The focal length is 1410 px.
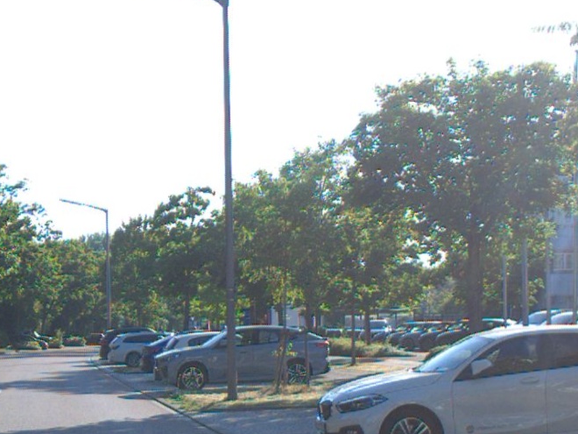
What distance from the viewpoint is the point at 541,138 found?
3527 cm

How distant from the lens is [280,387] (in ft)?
106

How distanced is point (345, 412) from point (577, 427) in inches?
103

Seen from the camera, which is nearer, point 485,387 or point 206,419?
point 485,387

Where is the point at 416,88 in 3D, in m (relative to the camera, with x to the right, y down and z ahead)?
(2.99, -2.90, 34.82)

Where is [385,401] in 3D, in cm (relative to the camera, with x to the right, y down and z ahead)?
(109, 199, 1624)

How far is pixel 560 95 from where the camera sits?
3676cm

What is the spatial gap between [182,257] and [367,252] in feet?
22.2

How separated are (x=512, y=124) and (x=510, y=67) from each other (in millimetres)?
2800

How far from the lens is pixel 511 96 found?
35.7 m

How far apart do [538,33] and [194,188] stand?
41.6 metres

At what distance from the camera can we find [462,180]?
115ft

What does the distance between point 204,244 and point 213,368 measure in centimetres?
1667

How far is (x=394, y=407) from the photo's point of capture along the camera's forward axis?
53.3 feet

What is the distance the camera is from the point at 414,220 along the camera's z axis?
38.6 meters

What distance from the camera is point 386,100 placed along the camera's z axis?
121ft

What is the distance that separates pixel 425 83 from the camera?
34.8m

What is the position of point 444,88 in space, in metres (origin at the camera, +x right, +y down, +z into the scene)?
(3.92, -3.09, 37.49)

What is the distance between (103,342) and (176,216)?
17.7 meters
